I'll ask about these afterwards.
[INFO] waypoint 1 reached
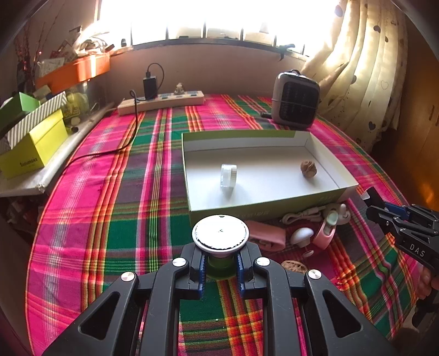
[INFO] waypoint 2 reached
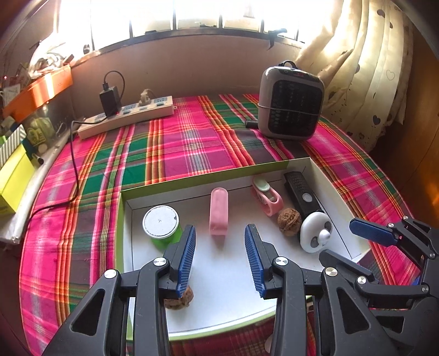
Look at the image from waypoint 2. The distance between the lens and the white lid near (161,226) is 13.8 cm.
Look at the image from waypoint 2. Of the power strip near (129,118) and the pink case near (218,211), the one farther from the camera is the power strip.
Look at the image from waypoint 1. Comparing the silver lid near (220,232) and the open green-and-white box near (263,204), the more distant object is the open green-and-white box.
